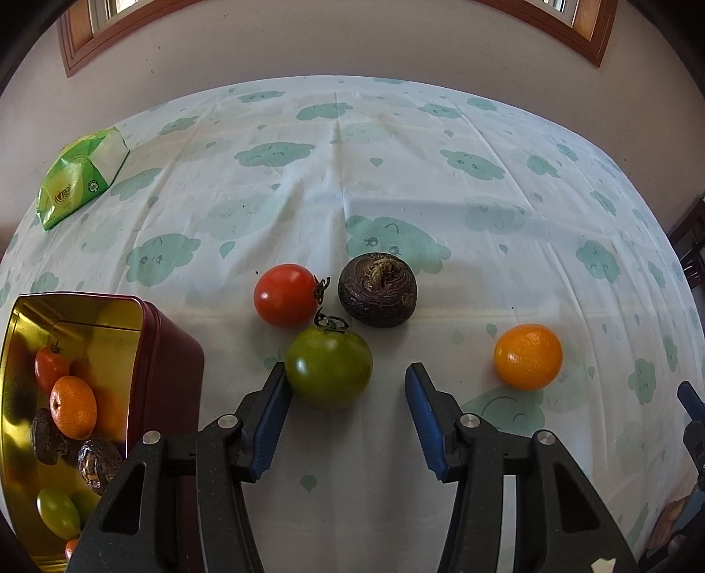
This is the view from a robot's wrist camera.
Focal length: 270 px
Q: Pushing the round green tomato @ x=326, y=365 over toward the orange @ x=527, y=353: left or right, camera view? Answer in JSON.
A: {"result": "right"}
Q: An arm moving in from the image's left side grabs the first object it reaches horizontally. Which is it, the orange @ x=527, y=353 or the round green tomato @ x=326, y=365? Answer in JSON.
A: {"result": "the round green tomato"}
